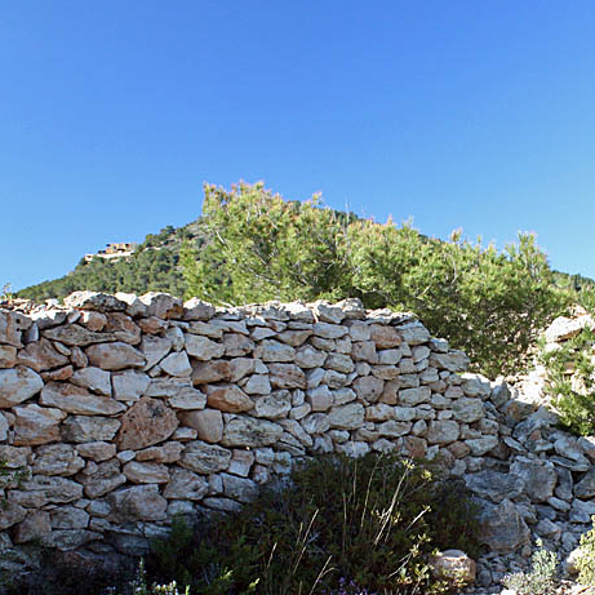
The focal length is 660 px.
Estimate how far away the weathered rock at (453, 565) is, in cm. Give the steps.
Edge pixels: (430, 565), (476, 565)
True size ≈ 36.8 cm
Apparent size = 476 - 430 = 46 px
Distance from the camera = focal length × true size / apparent size = 660 × 36.8 / 46 = 528.0 cm
